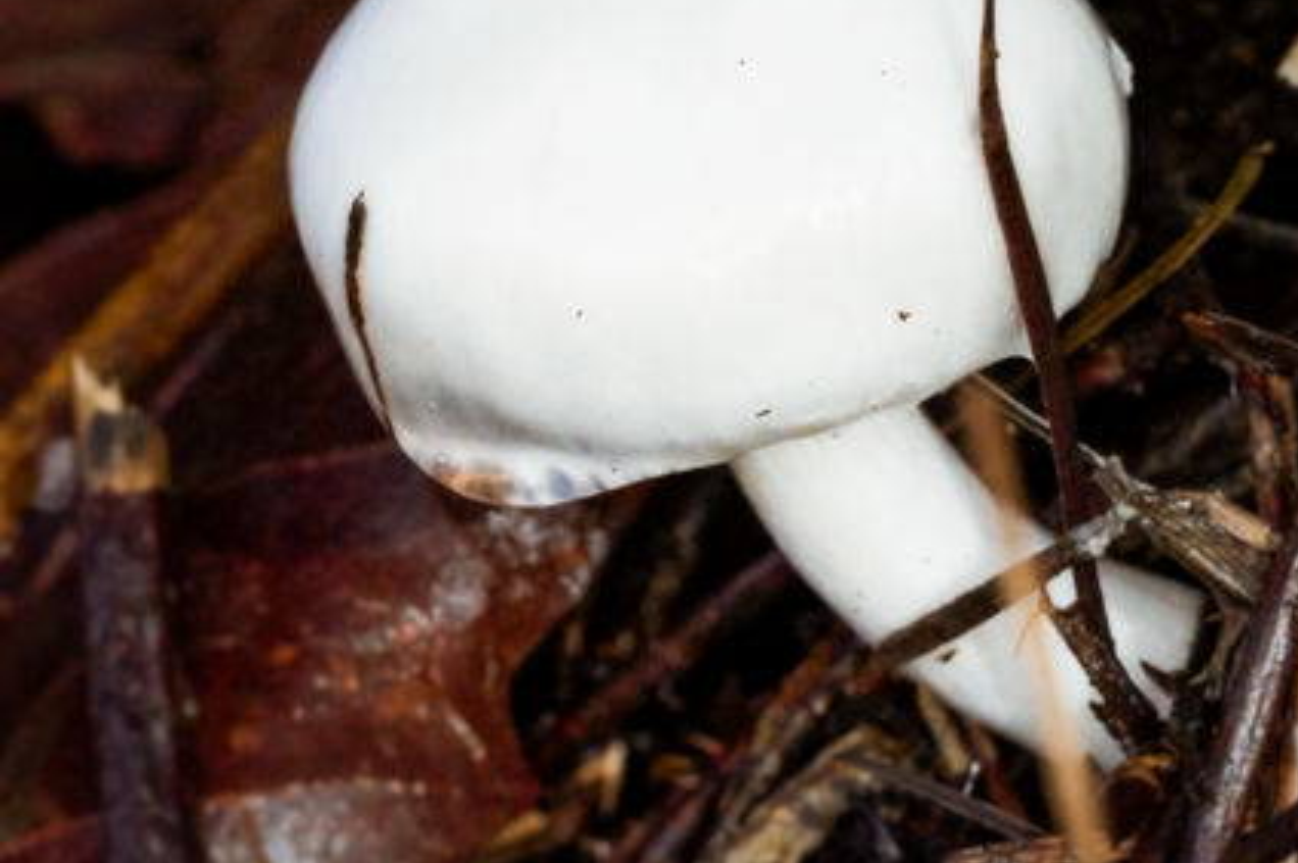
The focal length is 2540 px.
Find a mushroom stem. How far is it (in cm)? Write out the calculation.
Position in the image: (941, 549)
Opposite edges: (745, 457), (1167, 708)
Span in pixels = sqrt((1167 - 745)^2 + (708 - 457)^2) = 491 px
Actual span: about 2.4 cm
Distance from the camera = focal length * actual span / span in pixels = 2540 * 2.4 / 491 = 12.4 cm
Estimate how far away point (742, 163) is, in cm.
10.7
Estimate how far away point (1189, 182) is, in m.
0.136
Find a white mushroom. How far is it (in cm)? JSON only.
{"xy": [714, 185], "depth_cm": 10.7}
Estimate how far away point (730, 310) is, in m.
0.107
